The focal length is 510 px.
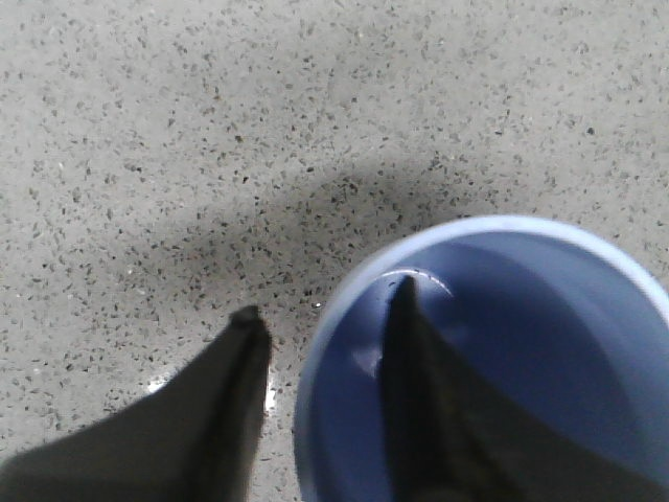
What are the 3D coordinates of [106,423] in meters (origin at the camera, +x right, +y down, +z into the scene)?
(-0.032, 0.027, 0.073)

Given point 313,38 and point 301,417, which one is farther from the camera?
point 313,38

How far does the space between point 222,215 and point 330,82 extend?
0.223ft

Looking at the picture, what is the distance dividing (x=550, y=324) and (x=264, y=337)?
0.278 ft

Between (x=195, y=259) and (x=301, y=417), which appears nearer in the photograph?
(x=301, y=417)

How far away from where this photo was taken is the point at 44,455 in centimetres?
6.4

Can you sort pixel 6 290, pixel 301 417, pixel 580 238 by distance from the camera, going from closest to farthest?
pixel 301 417
pixel 580 238
pixel 6 290

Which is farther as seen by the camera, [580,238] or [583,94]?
[583,94]

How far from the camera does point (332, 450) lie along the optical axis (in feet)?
0.48

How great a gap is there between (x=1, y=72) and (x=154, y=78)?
0.191 ft

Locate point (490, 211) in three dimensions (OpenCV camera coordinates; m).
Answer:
(0.061, -0.006, 0.203)

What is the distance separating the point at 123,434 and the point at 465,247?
11.6 centimetres

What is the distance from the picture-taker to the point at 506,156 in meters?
0.20

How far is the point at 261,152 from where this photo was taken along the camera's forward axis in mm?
201

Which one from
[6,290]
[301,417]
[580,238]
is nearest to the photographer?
[301,417]

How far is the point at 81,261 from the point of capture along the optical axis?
19.6cm

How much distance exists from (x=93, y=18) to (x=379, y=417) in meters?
0.18

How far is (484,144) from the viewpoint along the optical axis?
205mm

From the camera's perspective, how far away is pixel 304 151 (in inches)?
7.94

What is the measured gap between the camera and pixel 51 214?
0.20 m

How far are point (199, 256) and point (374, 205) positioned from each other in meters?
0.07

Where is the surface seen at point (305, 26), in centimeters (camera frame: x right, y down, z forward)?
(-1.2, -8.0, 20.4)

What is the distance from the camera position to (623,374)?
12.7 cm
